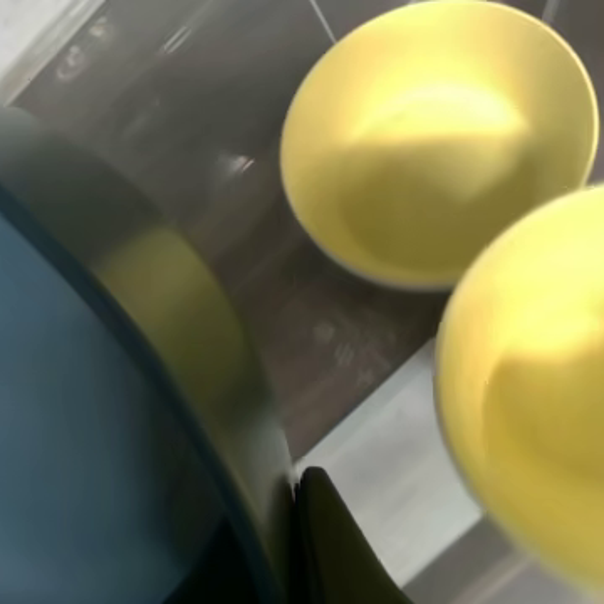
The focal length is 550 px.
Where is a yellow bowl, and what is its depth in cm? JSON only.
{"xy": [442, 131], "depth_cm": 24.9}
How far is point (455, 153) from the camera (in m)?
0.248
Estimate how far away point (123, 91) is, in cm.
36.3
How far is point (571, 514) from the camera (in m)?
0.143
